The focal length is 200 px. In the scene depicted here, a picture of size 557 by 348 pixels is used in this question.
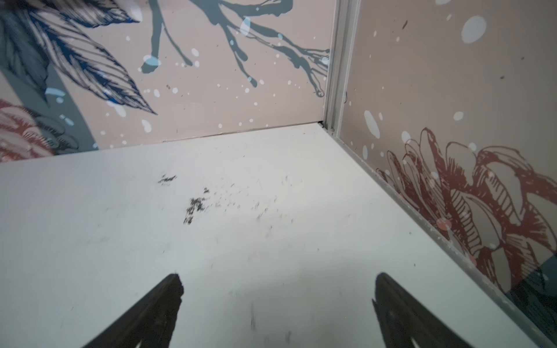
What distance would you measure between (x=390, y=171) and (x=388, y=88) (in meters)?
0.141

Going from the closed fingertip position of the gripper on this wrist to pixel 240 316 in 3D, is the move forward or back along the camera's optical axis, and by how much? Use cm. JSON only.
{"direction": "forward", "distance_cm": 8.1}

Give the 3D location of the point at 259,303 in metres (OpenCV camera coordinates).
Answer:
(-0.017, 0.116, 0.184)

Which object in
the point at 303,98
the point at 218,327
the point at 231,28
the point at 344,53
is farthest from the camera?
the point at 303,98

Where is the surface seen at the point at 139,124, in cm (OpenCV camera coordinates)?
(-31.7, -9.9, 44.9)

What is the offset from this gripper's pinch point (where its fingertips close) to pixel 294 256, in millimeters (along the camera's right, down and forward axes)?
(20, 40, 125)

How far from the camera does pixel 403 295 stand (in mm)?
77

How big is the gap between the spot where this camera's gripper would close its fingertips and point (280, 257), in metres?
0.131

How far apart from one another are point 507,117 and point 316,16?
1.230 ft

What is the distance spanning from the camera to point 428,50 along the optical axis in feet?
0.841

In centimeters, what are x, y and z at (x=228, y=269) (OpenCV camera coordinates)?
(-5.2, 9.9, 21.0)

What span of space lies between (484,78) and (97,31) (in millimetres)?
588

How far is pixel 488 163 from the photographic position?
21.6 cm

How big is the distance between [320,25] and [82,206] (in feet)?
1.758

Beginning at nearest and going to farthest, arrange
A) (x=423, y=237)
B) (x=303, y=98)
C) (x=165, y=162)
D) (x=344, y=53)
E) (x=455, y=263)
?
(x=455, y=263) < (x=423, y=237) < (x=165, y=162) < (x=344, y=53) < (x=303, y=98)

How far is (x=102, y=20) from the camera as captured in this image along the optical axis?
353mm

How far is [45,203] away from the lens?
0.957 ft

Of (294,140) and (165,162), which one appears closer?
(165,162)

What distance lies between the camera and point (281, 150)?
401mm

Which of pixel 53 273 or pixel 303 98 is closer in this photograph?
pixel 53 273

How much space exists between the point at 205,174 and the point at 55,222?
200mm

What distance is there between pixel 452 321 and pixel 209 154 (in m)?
0.396

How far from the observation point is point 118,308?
182 mm

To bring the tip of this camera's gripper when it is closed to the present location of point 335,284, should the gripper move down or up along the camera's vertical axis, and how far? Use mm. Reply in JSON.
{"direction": "down", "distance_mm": 56}

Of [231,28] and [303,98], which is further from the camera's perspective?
[303,98]

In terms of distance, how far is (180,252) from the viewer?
0.225 metres

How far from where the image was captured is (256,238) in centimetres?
23.8
